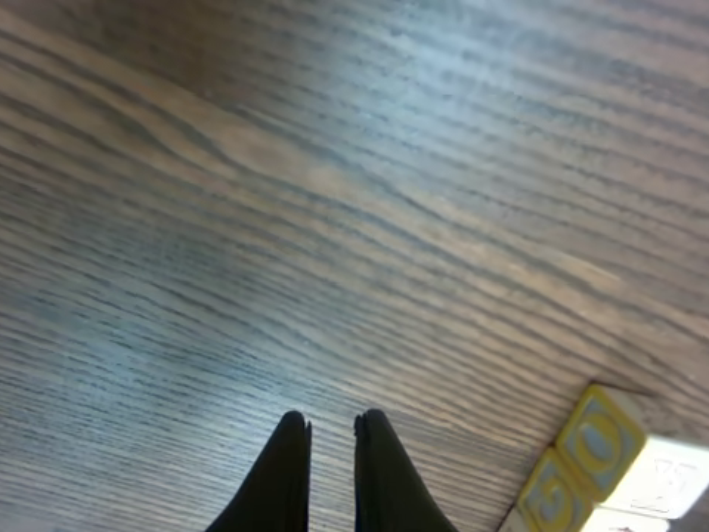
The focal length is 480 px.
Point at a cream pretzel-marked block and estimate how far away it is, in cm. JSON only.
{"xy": [644, 470], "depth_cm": 14.6}
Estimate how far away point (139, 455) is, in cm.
16.4
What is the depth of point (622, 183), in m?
0.143
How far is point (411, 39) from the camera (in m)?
0.123
